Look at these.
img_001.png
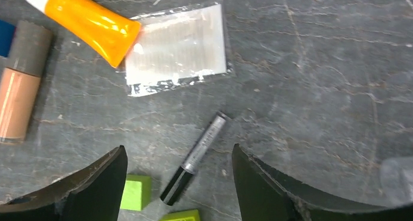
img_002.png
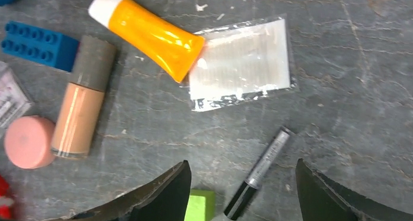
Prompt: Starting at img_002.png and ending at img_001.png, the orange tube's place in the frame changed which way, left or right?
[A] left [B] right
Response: A

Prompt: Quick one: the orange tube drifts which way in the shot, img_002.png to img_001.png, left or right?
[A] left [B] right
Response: A

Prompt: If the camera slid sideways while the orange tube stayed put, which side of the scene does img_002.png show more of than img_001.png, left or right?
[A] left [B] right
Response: A

